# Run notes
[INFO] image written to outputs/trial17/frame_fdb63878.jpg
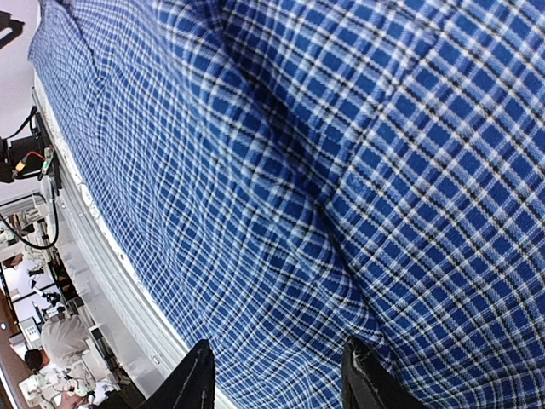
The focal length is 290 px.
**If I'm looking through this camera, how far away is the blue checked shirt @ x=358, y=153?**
Looks like 7.1 cm.

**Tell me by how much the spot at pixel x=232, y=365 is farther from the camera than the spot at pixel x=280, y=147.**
Estimated 5.4 cm.

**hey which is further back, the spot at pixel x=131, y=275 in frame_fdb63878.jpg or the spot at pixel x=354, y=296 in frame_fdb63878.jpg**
The spot at pixel x=131, y=275 in frame_fdb63878.jpg lies farther out.

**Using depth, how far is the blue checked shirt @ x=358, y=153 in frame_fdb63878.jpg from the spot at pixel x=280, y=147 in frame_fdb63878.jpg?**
Roughly 2.2 cm in a straight line.

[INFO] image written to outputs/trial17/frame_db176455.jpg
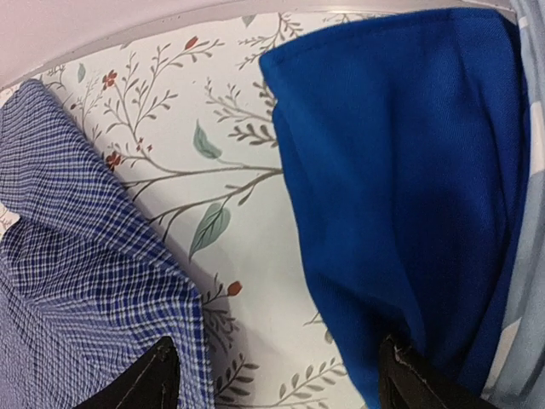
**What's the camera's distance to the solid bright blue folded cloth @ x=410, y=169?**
10.7 cm.

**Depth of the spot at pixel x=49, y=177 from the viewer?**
Depth: 18.6 cm.

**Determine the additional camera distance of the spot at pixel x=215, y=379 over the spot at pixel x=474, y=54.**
Roughly 2.5 cm.

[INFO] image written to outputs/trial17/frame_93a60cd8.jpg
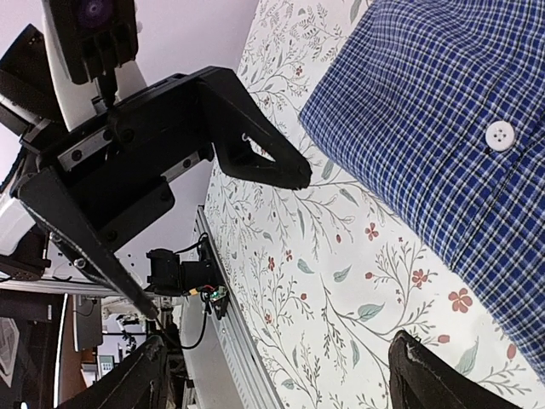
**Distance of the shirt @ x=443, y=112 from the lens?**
Its depth is about 11.4 cm.

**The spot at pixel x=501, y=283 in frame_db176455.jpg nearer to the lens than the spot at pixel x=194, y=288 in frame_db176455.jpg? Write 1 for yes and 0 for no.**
1

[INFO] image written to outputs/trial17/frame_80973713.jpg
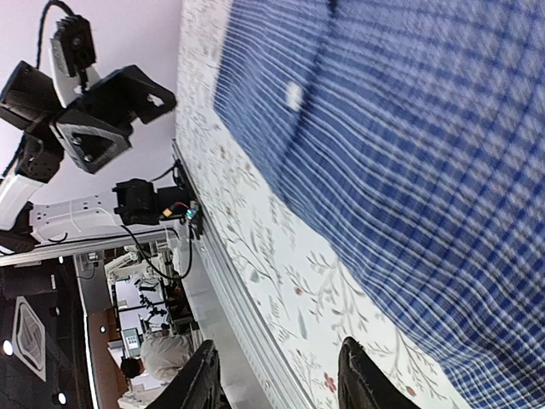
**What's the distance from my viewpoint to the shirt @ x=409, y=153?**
9.0 cm or so.

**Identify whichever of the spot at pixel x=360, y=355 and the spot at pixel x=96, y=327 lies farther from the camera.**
Probably the spot at pixel x=96, y=327.

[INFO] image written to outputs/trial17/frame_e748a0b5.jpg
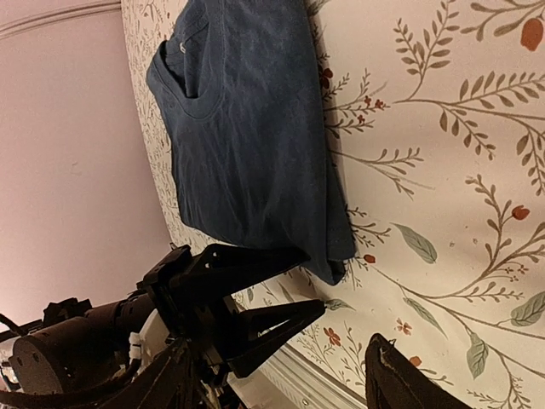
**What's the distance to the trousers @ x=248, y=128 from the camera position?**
About 17.9 cm from the camera.

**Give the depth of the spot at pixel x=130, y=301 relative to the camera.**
20.3 cm.

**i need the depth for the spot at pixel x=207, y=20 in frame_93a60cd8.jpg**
Estimated at 51.6 cm.

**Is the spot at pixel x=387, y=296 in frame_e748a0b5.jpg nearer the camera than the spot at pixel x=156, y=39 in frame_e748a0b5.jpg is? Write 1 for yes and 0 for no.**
1

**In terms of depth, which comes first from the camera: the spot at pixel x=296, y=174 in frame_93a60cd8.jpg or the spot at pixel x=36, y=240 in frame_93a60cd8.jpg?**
The spot at pixel x=296, y=174 in frame_93a60cd8.jpg is the nearer one.

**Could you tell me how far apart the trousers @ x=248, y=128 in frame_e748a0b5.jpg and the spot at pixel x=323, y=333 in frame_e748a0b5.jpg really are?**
17.0 cm or so.

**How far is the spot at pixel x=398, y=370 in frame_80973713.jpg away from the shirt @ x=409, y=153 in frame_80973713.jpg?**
My estimate is 12.9 cm.

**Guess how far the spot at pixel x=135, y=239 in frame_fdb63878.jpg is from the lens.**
Looks like 16.7 cm.

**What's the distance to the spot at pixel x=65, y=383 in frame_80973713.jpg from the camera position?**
Close to 295.7 cm.

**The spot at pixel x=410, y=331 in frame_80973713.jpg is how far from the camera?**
About 10.8 cm.

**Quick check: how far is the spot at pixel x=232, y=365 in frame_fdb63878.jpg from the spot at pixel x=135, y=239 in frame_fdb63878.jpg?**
Approximately 9.6 cm.

